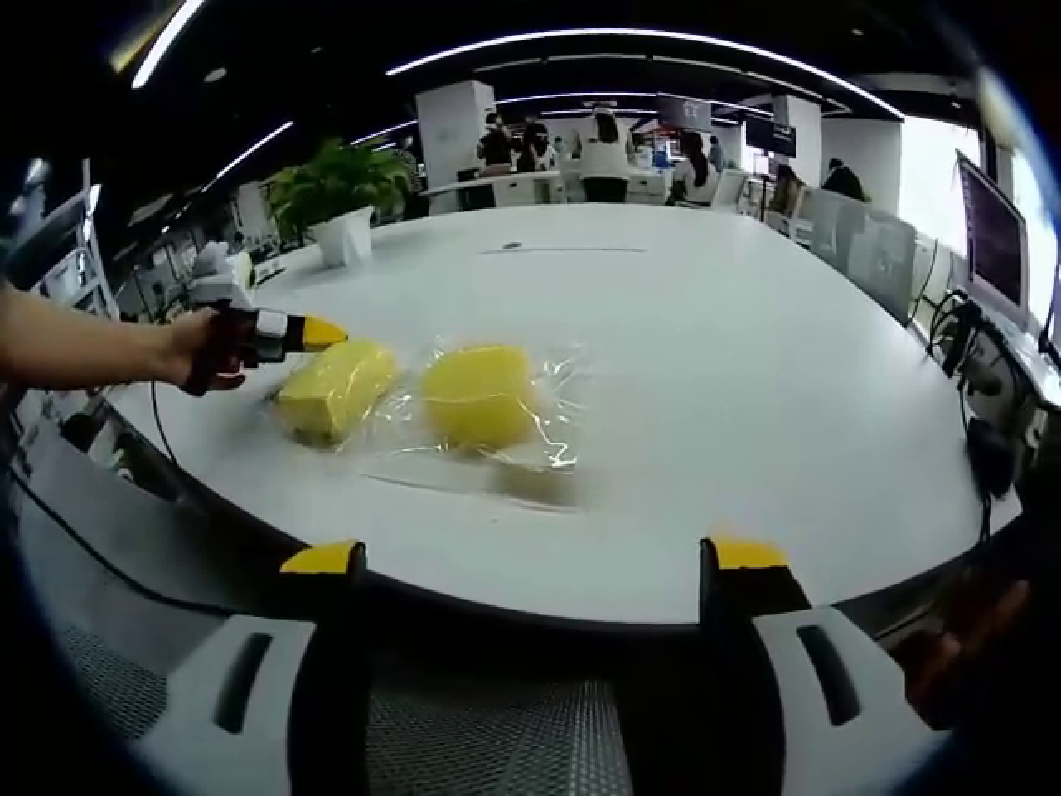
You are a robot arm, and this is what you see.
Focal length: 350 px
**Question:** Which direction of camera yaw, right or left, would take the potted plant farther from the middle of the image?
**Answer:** right

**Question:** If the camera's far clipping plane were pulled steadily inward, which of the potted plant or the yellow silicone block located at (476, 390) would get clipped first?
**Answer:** the potted plant

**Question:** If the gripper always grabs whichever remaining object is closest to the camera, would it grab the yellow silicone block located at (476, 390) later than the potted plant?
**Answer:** no

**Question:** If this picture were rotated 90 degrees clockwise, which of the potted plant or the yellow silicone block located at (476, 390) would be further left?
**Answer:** the yellow silicone block

